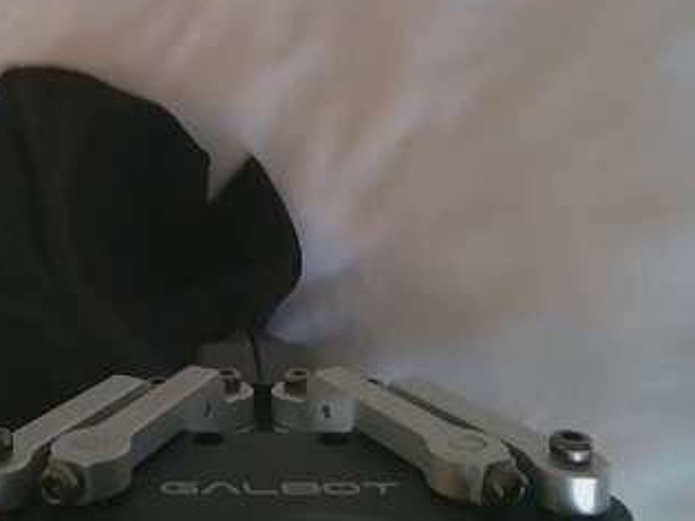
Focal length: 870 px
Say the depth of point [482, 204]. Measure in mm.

271

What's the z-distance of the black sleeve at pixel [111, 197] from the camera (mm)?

330

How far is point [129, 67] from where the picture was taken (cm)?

35.8

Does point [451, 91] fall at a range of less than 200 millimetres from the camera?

no

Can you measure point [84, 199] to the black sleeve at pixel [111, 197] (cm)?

1.3

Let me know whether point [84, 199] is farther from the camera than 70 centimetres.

no

